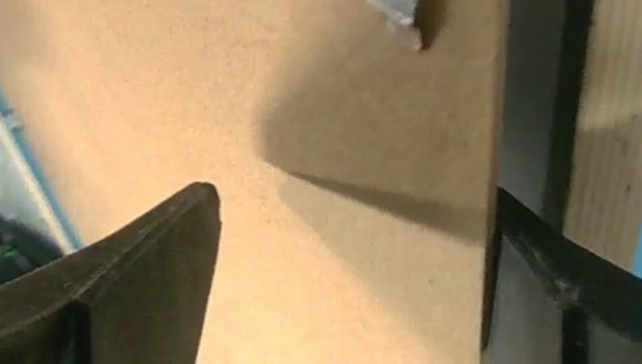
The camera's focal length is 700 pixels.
Q: The surface at (398,318) and the surface at (481,45): which one is nearer to the camera?
[a] the surface at (398,318)
[b] the surface at (481,45)
A: [b]
Q: Estimate the camera's range to the surface at (306,200).
[a] 3.4 centimeters
[b] 5.8 centimeters
[c] 16.7 centimeters
[d] 9.8 centimeters
A: [c]
Q: Judging by depth only, is the surface at (81,348) nearer to the viewer than the surface at (140,242)?
[a] Yes
[b] No
A: [a]
Q: From the camera's point of view, is the surface at (510,237) more than 15 centimeters away?
[a] Yes
[b] No
A: [b]
